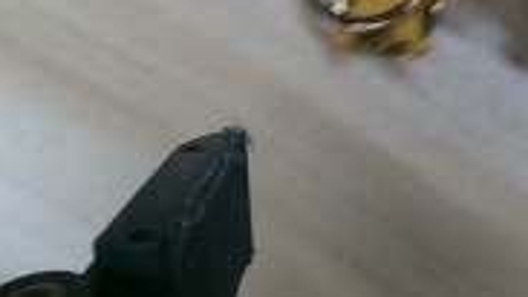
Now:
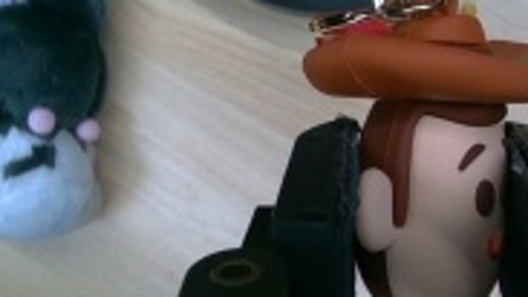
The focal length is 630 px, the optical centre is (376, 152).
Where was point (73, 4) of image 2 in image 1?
out of view
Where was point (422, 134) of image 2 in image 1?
moved
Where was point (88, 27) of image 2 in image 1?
out of view
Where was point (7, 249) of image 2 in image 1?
out of view
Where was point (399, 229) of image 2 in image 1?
moved
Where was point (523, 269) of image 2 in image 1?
on the gripper
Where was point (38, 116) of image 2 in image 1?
out of view
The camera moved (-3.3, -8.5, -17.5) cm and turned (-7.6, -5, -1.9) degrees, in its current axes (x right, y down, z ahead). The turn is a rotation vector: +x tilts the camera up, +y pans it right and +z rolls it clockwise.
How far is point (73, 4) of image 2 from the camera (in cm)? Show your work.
Match in image 1: out of view, so can't triangulate
Estimated depth ~ 26.3 cm
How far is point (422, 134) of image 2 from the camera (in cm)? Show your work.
Match in image 1: it moved, so can't triangulate
Estimated depth ~ 9.2 cm
